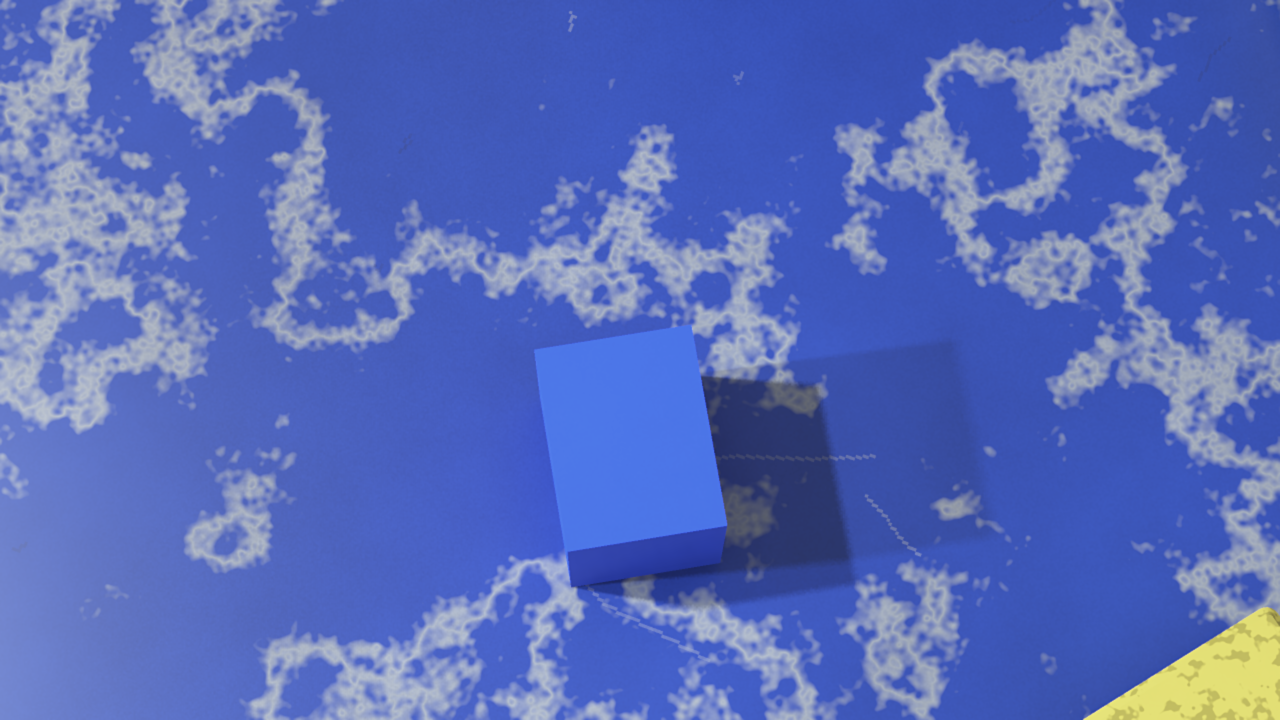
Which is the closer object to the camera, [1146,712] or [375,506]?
[1146,712]

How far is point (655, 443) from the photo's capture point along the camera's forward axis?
586mm

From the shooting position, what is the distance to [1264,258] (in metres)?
0.643

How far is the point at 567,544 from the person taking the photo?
0.580m

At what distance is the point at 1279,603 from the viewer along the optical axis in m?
0.622

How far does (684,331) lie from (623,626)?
74 millimetres

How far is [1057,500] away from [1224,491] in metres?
0.039

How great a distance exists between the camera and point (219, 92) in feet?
2.141

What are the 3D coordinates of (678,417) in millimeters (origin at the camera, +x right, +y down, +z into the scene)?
(8, 13, 587)

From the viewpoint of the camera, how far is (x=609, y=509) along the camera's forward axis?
58.2cm

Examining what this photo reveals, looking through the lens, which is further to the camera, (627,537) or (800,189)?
(800,189)

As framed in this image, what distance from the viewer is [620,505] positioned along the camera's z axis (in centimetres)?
58.2

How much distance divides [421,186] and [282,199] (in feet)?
0.110

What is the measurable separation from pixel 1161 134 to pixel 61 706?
11.56 inches

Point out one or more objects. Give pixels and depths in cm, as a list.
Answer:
- block [631,455]: 58.5 cm

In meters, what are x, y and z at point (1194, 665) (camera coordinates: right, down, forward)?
(0.121, 0.066, 0.584)

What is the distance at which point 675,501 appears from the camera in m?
0.583
